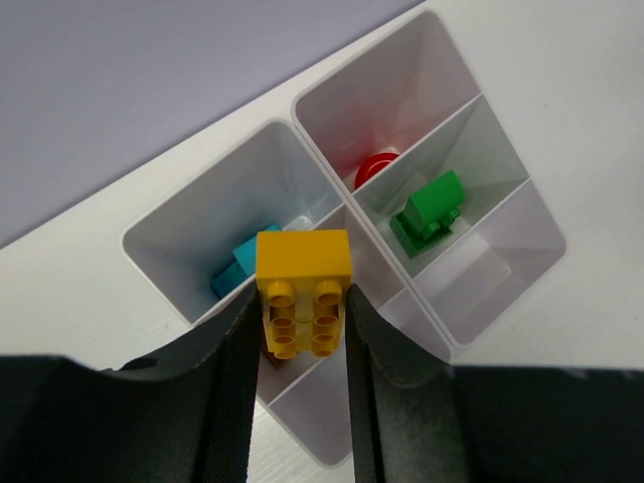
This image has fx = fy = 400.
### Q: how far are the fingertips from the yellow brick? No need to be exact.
20 millimetres

